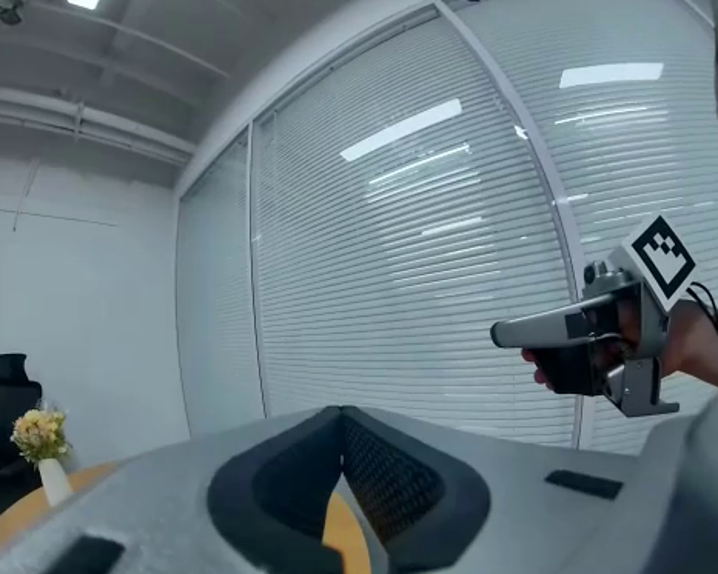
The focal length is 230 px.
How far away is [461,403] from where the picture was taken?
55.1 centimetres

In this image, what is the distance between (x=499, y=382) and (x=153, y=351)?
2.230 meters

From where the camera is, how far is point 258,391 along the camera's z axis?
35.90 inches

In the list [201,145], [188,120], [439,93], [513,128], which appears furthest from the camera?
[188,120]

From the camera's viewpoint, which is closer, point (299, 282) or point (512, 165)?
point (512, 165)

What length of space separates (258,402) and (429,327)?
826 mm

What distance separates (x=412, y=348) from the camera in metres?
0.635

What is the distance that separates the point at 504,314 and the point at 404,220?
1.224 ft

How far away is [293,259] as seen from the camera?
0.885 metres

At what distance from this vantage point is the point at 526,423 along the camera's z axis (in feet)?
1.517

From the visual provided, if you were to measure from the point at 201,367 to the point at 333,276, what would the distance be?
117.8cm

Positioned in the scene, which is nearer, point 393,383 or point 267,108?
point 393,383

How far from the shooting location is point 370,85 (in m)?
0.761

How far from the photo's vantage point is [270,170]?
1.020 metres

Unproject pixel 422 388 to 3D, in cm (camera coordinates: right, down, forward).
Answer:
(18.1, 28.1, 60.7)

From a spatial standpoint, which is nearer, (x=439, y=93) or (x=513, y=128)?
(x=513, y=128)

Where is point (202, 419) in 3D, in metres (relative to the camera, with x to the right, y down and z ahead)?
(-1.058, 0.914, 1.252)

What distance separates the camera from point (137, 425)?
1188 millimetres

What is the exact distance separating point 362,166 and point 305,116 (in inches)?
19.56

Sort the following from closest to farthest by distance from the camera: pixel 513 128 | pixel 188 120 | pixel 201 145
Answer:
pixel 513 128
pixel 201 145
pixel 188 120

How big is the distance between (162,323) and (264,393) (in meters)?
1.395

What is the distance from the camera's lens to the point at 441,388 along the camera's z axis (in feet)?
1.910

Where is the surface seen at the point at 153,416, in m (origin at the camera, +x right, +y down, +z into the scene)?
(-1.624, 1.039, 1.295)
